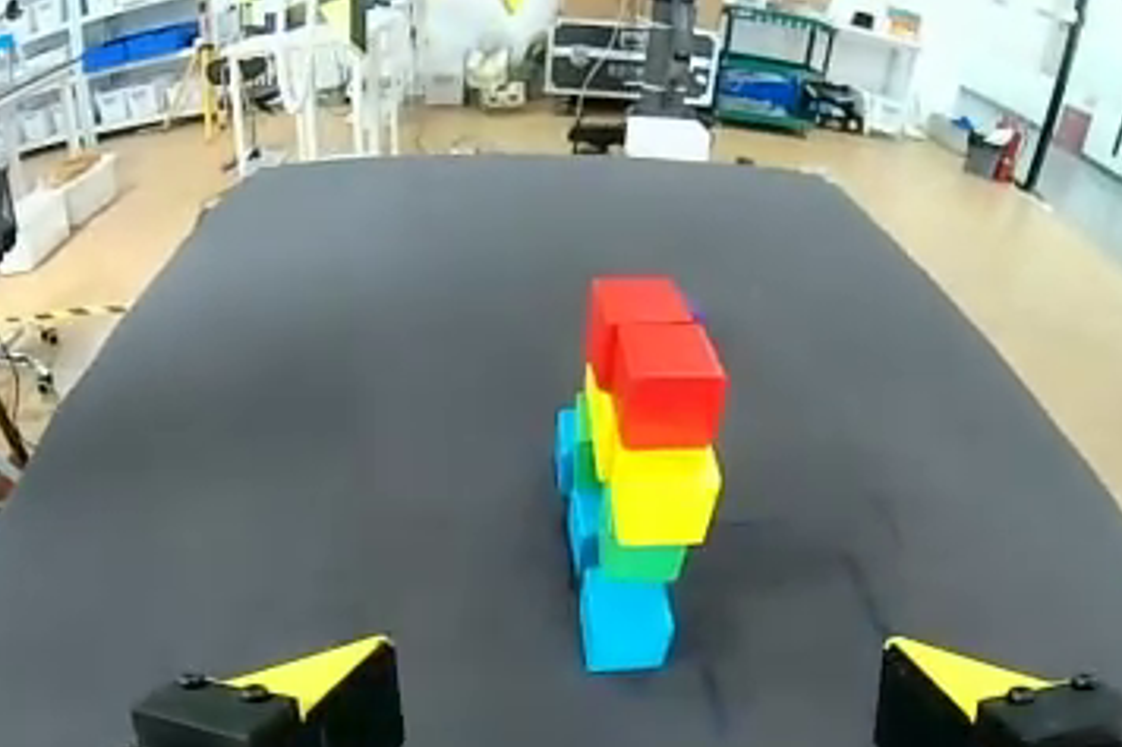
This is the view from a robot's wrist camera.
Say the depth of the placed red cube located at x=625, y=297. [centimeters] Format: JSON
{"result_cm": 23.3}
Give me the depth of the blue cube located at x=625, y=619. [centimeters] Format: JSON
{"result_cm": 23.5}
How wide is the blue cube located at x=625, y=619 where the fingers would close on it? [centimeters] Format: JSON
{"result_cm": 3.3}
